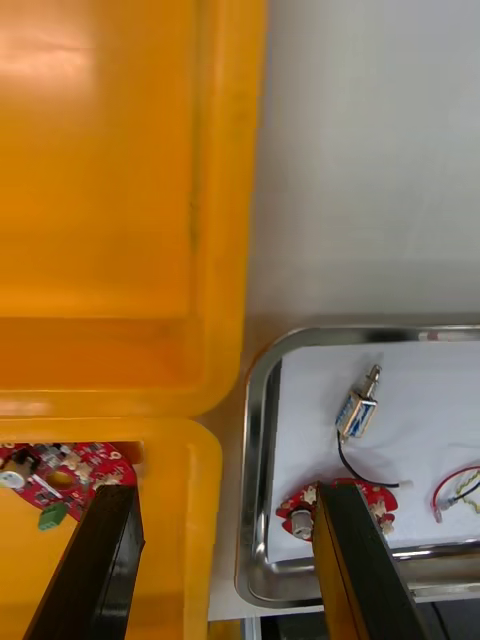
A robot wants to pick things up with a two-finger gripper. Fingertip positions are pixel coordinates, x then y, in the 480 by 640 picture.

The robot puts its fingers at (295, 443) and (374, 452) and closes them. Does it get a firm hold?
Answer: No

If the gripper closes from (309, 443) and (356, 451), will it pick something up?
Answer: No

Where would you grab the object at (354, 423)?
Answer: [[334, 392], [383, 402]]

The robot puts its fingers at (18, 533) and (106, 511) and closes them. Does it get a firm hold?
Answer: No

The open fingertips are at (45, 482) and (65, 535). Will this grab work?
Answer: Yes

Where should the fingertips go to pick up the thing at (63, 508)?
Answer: [[44, 494], [63, 525]]

